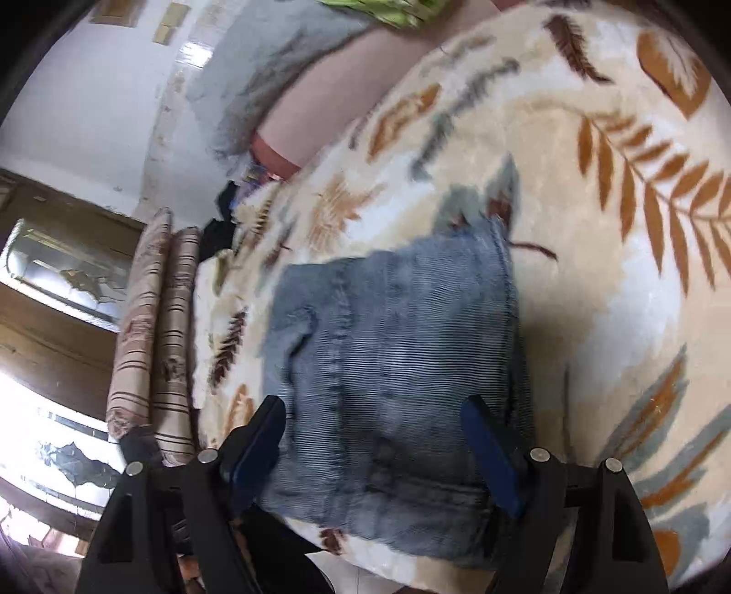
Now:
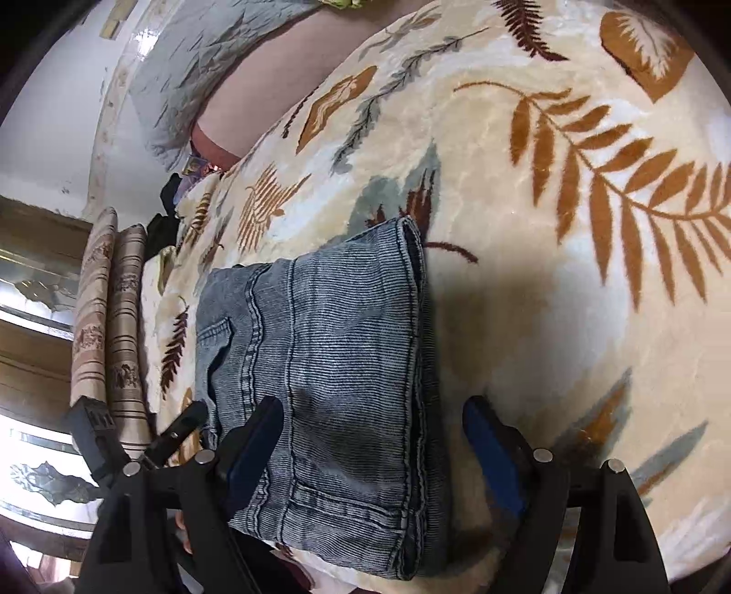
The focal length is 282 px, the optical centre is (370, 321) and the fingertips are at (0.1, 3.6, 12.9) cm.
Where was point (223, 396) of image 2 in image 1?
[304, 380]
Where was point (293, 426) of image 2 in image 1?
[380, 408]
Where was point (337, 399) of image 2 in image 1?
[436, 376]
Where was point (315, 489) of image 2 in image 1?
[396, 472]
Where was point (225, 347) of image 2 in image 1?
[307, 334]
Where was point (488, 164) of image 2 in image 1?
[560, 175]
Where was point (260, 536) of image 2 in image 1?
[327, 522]
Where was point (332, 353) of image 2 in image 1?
[434, 332]
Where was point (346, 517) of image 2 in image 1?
[425, 500]
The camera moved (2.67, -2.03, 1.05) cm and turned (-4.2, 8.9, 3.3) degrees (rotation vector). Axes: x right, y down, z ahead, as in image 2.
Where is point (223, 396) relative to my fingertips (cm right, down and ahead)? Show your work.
Match in image 1: (304, 380)
Lens distortion: too large to triangulate
Depth by eye ≈ 16.4 cm
Right of the camera ≈ -9.7 cm
Down from the camera ≈ 5.0 cm
Offset = (right, down, depth) − fingertips = (-9.7, 5.0, 16.4) − (0.1, 3.6, 12.9) = (-9.8, 1.4, 3.5) cm
Is that point where the fingertips would close? no
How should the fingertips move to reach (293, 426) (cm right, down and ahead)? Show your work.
Match in image 1: (380, 408)
Lens distortion: too large to triangulate
Depth by eye ≈ 13.7 cm
Right of the camera ≈ -4.0 cm
Down from the camera ≈ 5.5 cm
Offset = (right, down, depth) − fingertips = (-4.0, 5.5, 13.7) − (0.1, 3.6, 12.9) = (-4.1, 1.9, 0.8) cm
Is that point where the fingertips would close? no
